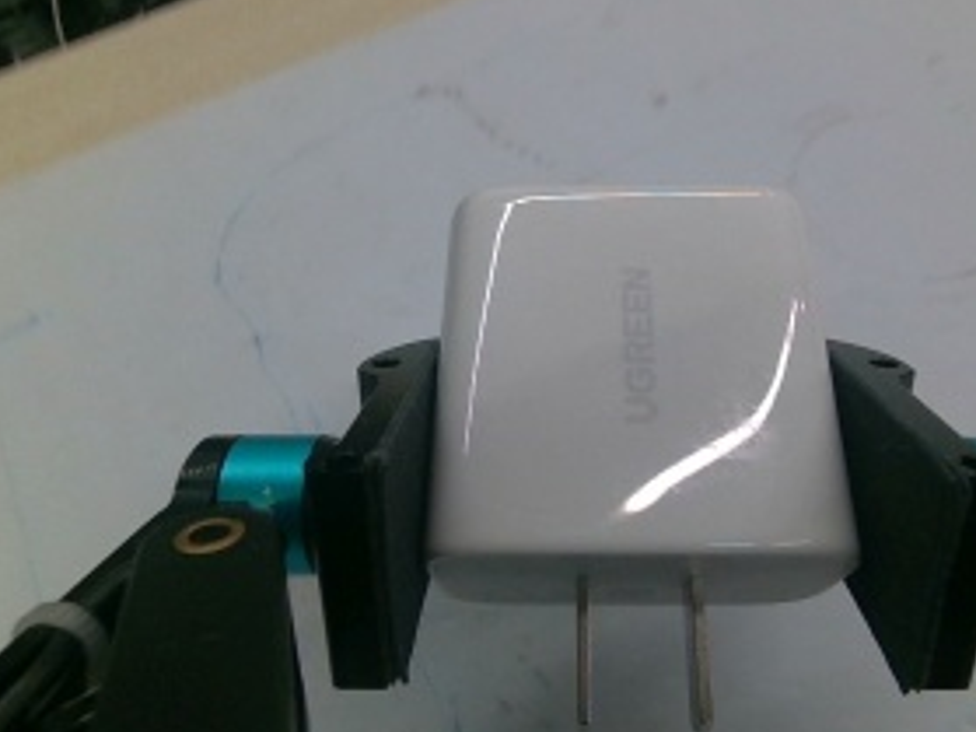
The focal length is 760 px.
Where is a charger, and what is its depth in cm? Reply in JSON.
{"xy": [638, 481], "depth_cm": 8.8}
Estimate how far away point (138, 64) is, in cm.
20.8
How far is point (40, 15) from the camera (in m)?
1.05
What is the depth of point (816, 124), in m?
0.18
